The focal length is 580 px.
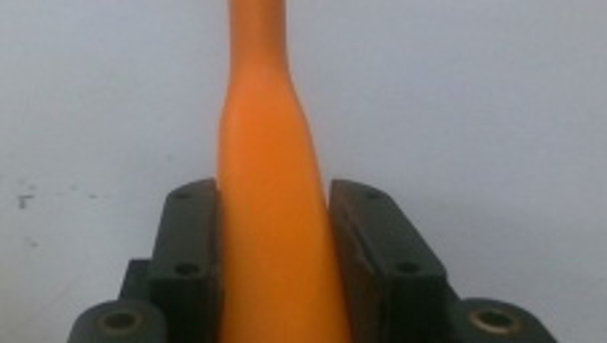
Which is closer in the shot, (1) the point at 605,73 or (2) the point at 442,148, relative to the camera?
(2) the point at 442,148

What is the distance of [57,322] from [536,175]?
0.188 m

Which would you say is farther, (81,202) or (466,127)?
(466,127)

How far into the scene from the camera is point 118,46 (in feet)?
0.990

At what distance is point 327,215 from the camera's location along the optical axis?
112 millimetres

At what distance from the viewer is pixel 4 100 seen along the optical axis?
0.271 meters

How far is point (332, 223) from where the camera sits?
110 mm

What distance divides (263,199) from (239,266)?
0.018 meters

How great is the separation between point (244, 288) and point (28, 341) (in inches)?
5.13

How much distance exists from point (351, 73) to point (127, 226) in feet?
0.428

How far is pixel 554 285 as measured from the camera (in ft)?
0.676

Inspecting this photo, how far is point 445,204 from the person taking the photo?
229 mm

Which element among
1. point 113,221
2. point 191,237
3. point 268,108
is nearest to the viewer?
point 191,237

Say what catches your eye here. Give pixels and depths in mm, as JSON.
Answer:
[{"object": "small hand brush", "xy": [274, 221], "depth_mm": 103}]

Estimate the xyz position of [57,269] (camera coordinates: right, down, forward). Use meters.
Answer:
(-0.091, 0.036, 0.203)

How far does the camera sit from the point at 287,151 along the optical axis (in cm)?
12.4

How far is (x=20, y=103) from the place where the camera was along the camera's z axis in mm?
270

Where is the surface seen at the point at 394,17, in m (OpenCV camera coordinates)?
(0.046, -0.081, 0.317)
